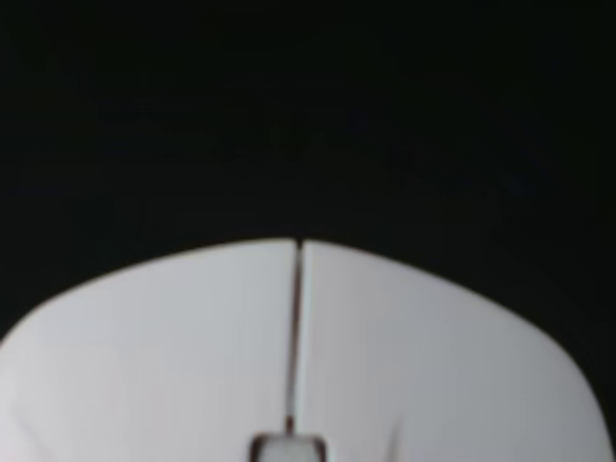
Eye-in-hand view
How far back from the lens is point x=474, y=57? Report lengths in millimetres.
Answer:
Around 199 mm.
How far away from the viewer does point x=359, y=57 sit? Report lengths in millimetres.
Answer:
Around 199 mm.
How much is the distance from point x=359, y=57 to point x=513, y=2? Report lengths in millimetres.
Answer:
Around 26 mm.
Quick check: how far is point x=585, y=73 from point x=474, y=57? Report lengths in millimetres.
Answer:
Around 18 mm.
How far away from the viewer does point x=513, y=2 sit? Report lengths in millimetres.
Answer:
Around 199 mm.
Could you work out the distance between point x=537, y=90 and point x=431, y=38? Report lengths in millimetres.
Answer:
Around 19 mm.
